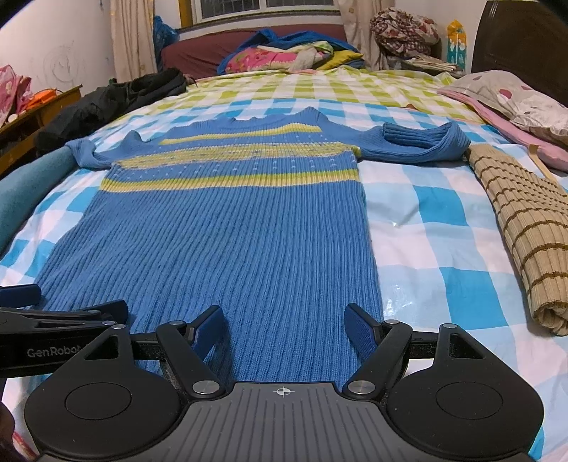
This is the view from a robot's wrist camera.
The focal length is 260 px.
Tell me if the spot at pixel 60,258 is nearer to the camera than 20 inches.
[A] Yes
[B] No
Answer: A
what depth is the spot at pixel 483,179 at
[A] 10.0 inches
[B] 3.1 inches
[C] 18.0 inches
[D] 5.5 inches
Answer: A
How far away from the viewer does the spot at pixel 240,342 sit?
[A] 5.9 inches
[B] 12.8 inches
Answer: A
